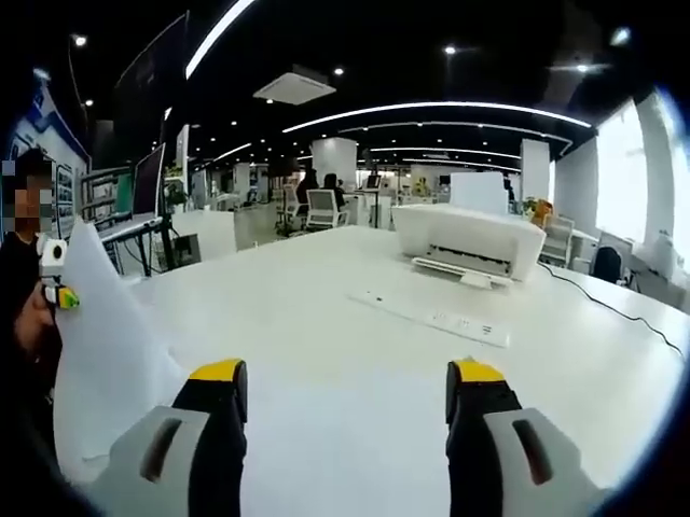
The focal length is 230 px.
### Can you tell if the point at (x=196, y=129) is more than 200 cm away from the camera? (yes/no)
Yes.

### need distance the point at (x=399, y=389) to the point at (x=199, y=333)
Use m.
It comes to 0.290 m.

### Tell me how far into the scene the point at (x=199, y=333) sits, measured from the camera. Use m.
The point at (x=199, y=333) sits about 0.283 m away.

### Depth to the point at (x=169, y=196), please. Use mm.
The point at (x=169, y=196) sits about 2287 mm away.

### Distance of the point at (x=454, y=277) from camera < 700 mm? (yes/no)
Yes.

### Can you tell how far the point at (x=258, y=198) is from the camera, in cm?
488.7 cm or so.

